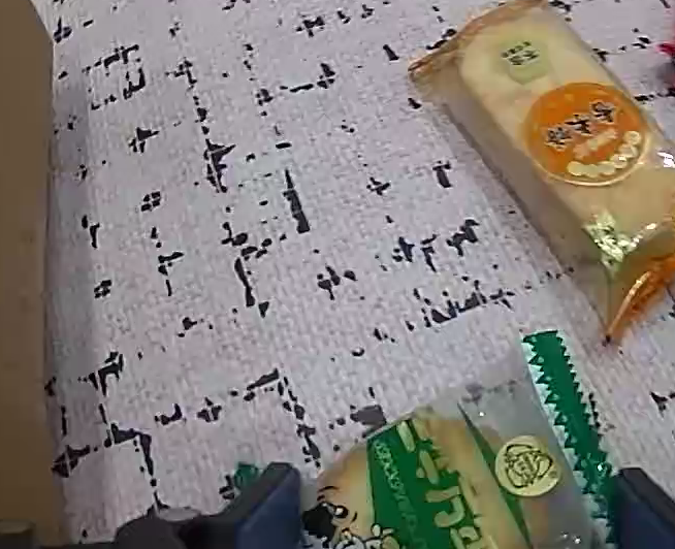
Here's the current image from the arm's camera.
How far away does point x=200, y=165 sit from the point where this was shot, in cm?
around 21.0 centimetres
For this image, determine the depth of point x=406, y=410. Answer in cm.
around 17.2 centimetres
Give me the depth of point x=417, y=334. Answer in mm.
around 181 millimetres
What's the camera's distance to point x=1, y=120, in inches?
around 6.7 inches
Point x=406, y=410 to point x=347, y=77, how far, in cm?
around 10.1 centimetres
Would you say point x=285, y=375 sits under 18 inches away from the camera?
yep
